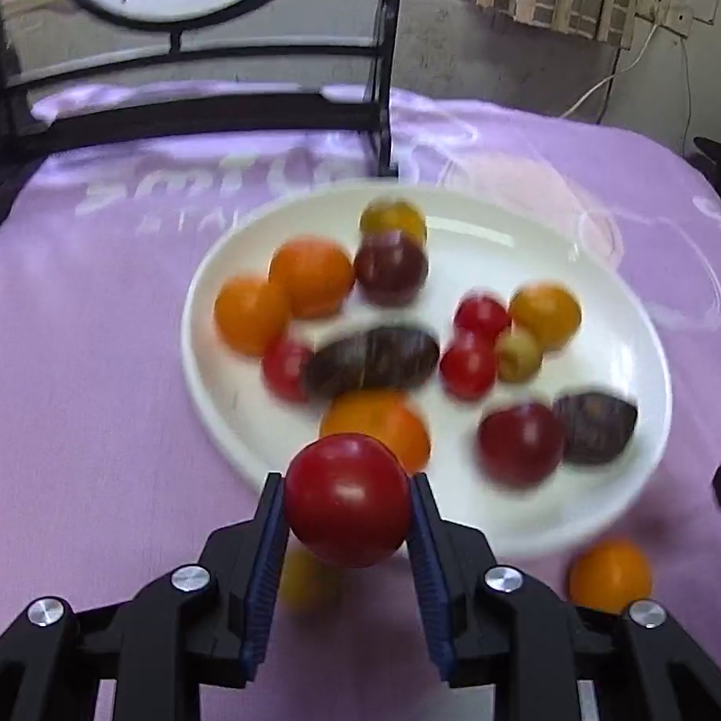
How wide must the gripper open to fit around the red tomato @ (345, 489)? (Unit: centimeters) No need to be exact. It measures about 3cm.
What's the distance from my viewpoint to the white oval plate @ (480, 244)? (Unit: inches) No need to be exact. Around 12in.
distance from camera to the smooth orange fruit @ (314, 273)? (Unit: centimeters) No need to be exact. About 24cm from the camera.
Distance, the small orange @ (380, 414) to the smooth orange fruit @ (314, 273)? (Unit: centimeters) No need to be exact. Around 9cm.
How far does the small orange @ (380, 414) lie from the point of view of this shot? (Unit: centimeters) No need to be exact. Roughly 18cm from the viewpoint.
